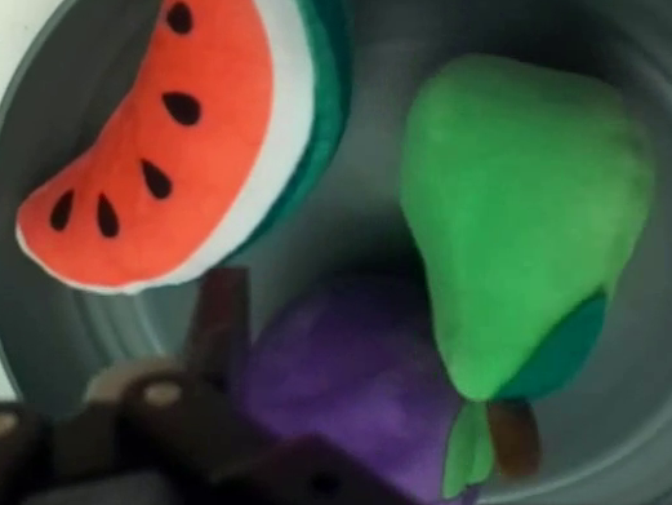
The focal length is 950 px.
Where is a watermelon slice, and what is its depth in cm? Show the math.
Location: (207, 158)
Edges: (142, 63), (326, 165)
Apparent size = sqrt((326 - 142)**2 + (165 - 63)**2) = 210 px
Physical size ~ 4.9 cm
Depth = focal length * physical size / apparent size = 950 * 4.9 / 210 = 22.2 cm
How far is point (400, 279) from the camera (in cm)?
26.5
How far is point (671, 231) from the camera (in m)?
0.26
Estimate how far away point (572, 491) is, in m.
0.30
